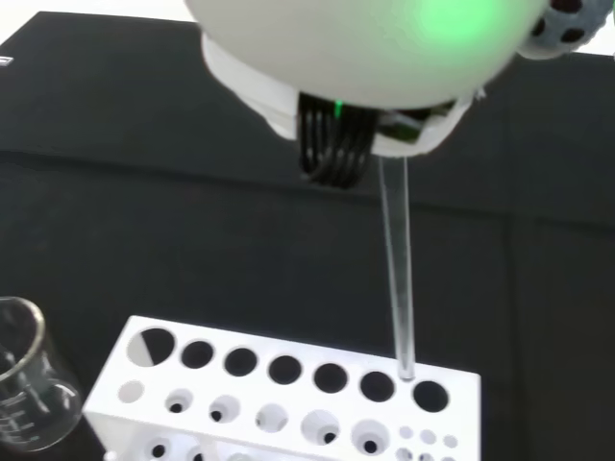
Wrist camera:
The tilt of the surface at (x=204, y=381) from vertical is 87°.
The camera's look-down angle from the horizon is 45°.
